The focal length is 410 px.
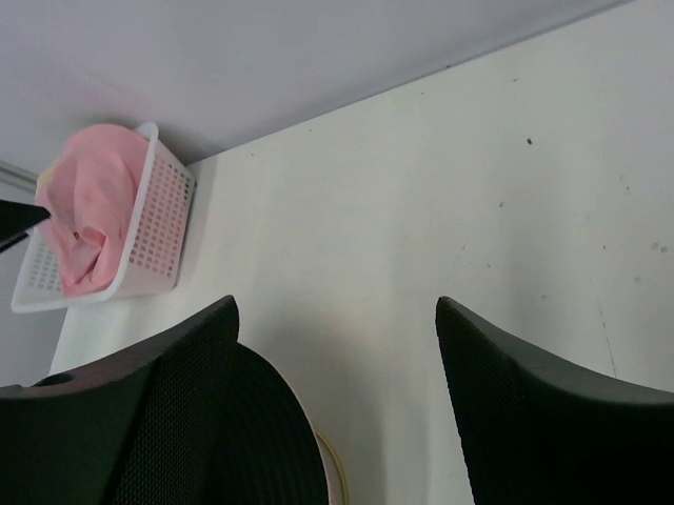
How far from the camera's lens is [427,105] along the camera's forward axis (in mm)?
450

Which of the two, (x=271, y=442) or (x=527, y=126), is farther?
(x=527, y=126)

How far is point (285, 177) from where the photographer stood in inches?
21.46

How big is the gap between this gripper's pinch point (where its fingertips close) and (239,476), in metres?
0.172

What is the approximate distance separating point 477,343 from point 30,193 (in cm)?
96.4

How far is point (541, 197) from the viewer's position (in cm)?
35.1

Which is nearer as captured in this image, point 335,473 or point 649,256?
point 649,256

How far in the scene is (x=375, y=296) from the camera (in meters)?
0.412

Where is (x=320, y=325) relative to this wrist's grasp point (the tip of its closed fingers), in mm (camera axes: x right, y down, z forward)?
(-21, 58, 289)

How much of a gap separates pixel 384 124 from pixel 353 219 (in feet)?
0.390

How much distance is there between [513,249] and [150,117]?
523mm

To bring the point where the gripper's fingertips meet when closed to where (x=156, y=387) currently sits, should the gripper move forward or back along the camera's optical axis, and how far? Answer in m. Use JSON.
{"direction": "back", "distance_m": 0.066}

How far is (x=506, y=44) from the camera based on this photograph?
42.1cm

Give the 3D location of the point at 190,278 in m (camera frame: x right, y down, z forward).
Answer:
(-0.220, 0.033, 0.595)

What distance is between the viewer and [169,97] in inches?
21.49

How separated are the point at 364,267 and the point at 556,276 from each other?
0.180 m

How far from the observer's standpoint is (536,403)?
0.073 meters

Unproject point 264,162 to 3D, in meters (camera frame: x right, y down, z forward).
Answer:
(-0.108, -0.131, 0.580)

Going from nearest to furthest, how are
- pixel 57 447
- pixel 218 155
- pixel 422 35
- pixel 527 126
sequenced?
pixel 57 447 < pixel 527 126 < pixel 422 35 < pixel 218 155

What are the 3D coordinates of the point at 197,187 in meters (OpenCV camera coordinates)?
(-0.231, -0.109, 0.658)

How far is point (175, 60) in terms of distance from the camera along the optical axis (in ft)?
1.585

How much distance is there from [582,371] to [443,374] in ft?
0.932

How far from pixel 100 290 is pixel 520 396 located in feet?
1.889

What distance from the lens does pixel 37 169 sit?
76.7 centimetres

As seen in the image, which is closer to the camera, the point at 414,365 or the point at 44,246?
the point at 414,365

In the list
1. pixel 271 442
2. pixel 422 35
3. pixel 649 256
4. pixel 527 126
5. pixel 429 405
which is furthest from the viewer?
pixel 422 35

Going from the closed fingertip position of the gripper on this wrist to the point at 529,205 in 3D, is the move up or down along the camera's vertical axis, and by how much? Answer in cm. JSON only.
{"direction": "up", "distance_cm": 6.0}
